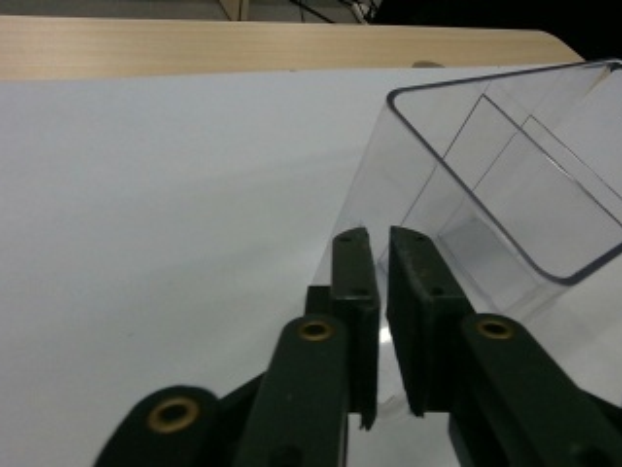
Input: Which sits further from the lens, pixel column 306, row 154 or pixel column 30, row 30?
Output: pixel column 30, row 30
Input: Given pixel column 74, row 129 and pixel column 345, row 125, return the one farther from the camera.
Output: pixel column 345, row 125
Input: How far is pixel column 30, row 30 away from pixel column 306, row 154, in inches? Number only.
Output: 8.0
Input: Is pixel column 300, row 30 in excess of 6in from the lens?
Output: yes
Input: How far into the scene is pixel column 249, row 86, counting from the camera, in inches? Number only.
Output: 10.3
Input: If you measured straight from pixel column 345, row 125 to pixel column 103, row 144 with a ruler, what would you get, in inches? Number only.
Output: 5.3
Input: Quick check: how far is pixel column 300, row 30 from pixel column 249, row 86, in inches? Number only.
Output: 5.3
